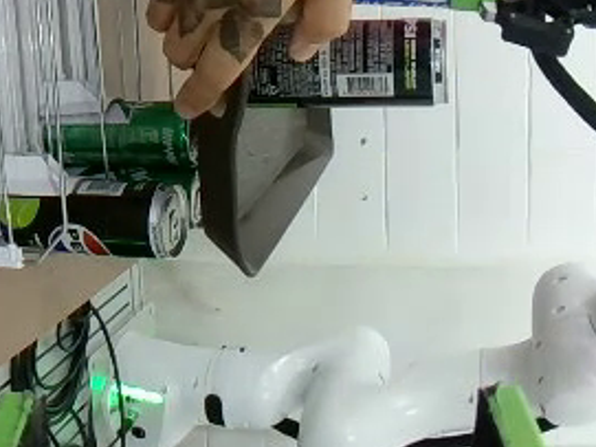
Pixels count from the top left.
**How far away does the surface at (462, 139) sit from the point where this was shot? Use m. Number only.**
2.1

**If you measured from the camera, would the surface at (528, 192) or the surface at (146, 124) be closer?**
surface at (146, 124)

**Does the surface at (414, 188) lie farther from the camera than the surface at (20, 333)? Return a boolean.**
True

